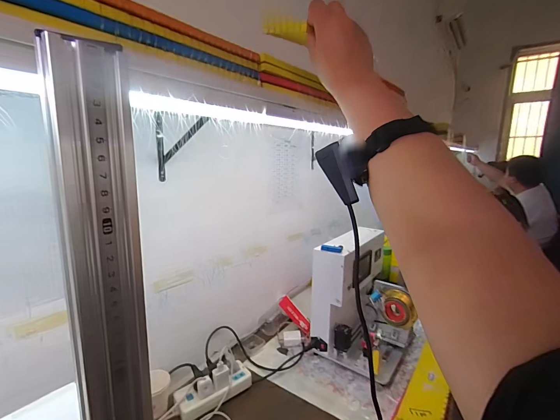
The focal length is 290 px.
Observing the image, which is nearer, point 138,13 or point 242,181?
point 138,13

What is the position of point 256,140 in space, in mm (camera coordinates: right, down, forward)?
(-81, -239, 1010)

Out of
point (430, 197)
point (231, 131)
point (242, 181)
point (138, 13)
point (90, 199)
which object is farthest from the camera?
point (242, 181)

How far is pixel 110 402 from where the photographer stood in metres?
0.192

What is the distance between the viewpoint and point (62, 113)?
0.152 metres

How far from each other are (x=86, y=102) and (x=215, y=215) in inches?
36.16

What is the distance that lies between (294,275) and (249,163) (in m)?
0.477

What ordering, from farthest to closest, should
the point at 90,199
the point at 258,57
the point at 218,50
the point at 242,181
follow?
the point at 242,181 → the point at 258,57 → the point at 218,50 → the point at 90,199

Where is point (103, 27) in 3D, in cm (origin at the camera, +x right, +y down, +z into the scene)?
(-17.8, -18.4, 29.7)

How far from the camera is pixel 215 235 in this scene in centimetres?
106.4

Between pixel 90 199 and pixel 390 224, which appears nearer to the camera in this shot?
pixel 90 199

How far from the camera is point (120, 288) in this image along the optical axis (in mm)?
187

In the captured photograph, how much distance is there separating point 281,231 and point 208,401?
2.002 ft

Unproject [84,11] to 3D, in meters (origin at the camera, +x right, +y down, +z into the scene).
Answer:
(-0.189, -0.192, 0.285)

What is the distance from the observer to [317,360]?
2.940 feet

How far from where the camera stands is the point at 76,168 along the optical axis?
0.527 ft

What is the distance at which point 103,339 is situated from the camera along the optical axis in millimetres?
182

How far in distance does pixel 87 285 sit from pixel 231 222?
931mm

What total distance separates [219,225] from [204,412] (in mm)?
566

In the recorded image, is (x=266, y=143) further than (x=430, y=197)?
Yes

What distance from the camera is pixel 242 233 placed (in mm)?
1119

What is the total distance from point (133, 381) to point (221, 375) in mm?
620

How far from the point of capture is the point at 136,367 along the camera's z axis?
0.670ft
